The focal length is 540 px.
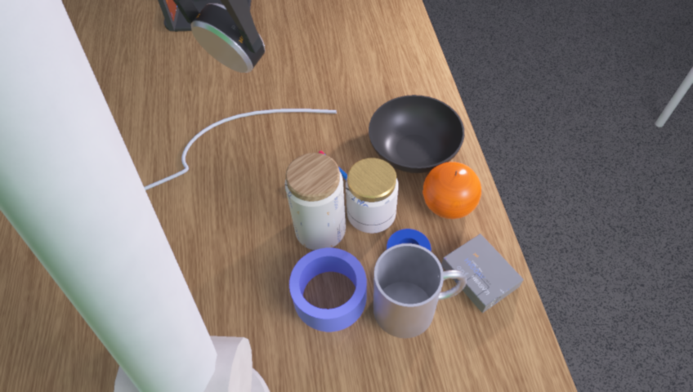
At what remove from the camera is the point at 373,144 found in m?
0.827

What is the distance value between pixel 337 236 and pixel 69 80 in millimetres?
541

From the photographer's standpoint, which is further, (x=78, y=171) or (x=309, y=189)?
(x=309, y=189)

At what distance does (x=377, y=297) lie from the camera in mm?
653

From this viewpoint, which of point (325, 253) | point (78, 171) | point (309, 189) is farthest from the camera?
point (325, 253)

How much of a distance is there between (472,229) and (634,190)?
1324 millimetres

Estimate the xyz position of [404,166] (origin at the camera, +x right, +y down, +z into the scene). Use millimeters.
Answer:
(87, -45, 801)

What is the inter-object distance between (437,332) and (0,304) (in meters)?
0.609

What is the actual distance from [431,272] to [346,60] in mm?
489

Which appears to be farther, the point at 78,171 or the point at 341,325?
the point at 341,325

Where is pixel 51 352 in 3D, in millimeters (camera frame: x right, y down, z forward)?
(-392, 208, 713)

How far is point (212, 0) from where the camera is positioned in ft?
3.616

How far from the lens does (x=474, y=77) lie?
2.169 m

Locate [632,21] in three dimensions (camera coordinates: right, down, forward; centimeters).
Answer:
(123.9, -75.7, 232.8)

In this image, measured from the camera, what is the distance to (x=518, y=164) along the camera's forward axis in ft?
6.308

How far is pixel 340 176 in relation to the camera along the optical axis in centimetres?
70.1

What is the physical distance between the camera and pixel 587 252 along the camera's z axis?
1721 millimetres

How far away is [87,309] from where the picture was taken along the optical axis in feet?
1.166

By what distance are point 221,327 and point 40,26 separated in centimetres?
55.6

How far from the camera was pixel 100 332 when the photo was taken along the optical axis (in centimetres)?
38.1

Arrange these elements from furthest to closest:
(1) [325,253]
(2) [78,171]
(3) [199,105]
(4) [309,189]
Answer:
1. (3) [199,105]
2. (1) [325,253]
3. (4) [309,189]
4. (2) [78,171]

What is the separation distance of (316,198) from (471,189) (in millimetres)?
229
